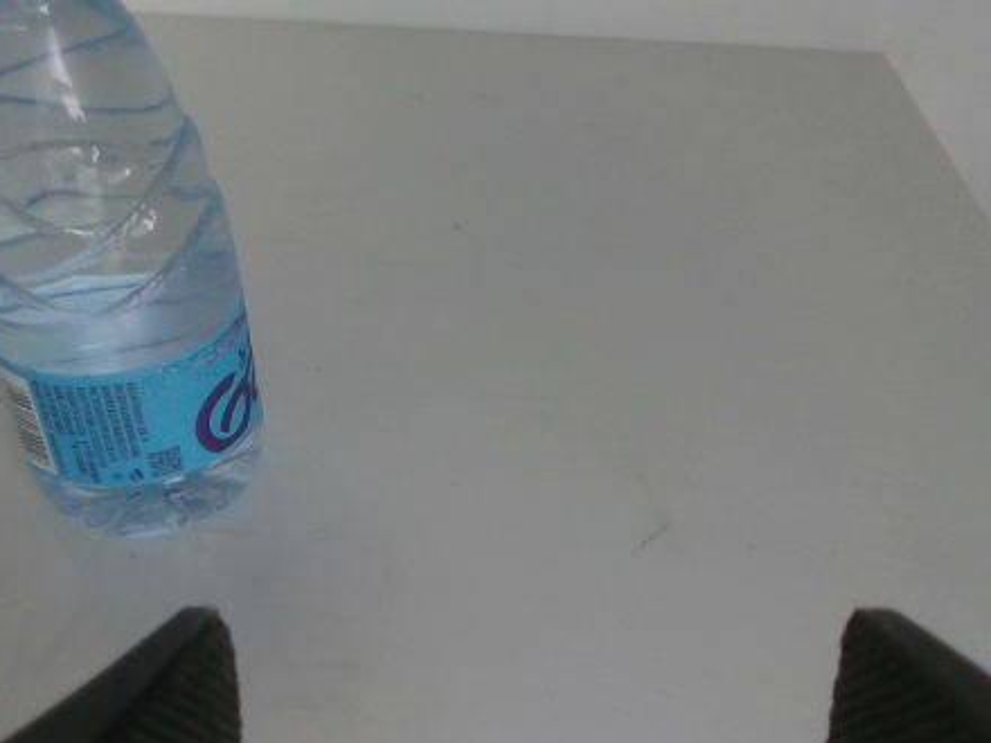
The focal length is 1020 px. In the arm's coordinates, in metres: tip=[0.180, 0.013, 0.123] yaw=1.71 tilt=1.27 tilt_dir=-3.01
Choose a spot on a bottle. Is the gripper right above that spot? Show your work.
Bottle: pixel (88, 226)
Where the gripper would land: below the image
Offset right in the image ≈ -0.093 m
Offset up in the image ≈ 0.126 m
Image right, in the arm's axes = (cos(yaw), sin(yaw)) = (cos(1.71), sin(1.71)) = (-0.139, 0.990)
Image up, in the arm's axes = (-sin(yaw), cos(yaw)) = (-0.990, -0.139)
Move = offset right · image right + offset up · image up = -0.093 · (-0.139, 0.990) + 0.126 · (-0.990, -0.139) = (-0.112, -0.110) m
New position = tip + move = (0.180, 0.013) + (-0.112, -0.110) = (0.068, -0.097) m
Distance to move = √((-0.112)² + (-0.110)²) = 0.157 m
Lined up (within 0.02 m)? 0.157 ≥ 0.02, so no
